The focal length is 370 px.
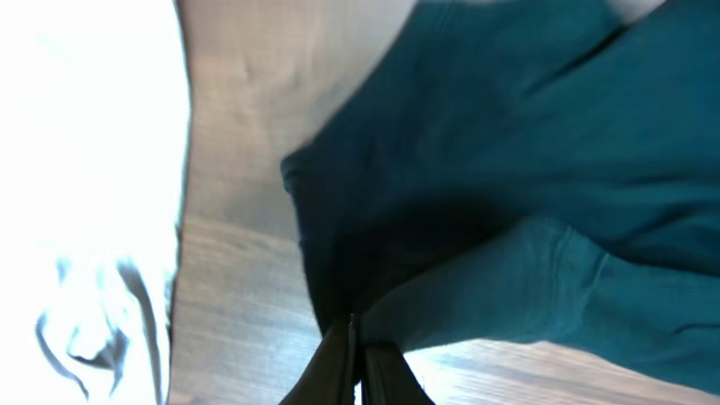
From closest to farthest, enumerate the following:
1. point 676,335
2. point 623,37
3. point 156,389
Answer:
point 623,37
point 676,335
point 156,389

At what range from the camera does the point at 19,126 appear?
0.803ft

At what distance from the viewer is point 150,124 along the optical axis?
0.836ft

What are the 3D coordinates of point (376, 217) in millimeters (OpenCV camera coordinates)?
(12, 11, 282)

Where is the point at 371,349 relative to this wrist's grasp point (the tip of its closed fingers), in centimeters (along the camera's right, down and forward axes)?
(0.3, -0.4, -2.2)

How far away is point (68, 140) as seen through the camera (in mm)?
248

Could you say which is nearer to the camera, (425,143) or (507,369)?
(425,143)

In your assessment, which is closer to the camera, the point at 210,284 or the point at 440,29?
the point at 440,29

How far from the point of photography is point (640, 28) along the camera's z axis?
238mm

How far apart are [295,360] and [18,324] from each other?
0.197 metres

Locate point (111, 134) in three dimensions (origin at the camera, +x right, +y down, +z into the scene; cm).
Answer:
(-17.2, -4.8, 25.0)

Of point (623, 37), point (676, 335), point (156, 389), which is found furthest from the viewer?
point (156, 389)

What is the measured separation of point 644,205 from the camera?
0.858 feet

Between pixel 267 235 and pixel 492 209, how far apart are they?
173 millimetres

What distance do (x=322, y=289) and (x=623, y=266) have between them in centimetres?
22.5

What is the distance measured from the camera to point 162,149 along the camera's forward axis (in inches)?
10.31

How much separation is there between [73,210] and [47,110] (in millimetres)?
70

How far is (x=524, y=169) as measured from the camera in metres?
0.265

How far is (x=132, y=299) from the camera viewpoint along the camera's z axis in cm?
27.3

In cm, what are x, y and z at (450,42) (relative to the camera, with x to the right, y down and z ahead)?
(6.1, -11.1, 25.0)

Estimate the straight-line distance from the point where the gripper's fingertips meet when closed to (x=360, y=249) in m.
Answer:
0.191

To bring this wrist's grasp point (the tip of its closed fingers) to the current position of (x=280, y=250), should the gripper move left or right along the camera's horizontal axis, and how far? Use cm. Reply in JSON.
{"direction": "left", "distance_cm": 6.2}

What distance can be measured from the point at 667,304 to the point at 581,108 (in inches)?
6.16

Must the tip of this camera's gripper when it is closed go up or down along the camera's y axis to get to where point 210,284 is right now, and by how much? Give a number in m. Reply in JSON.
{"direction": "down", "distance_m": 0.032}

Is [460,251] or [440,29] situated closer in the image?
[440,29]

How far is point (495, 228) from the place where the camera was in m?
0.276

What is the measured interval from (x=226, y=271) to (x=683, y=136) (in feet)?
1.150
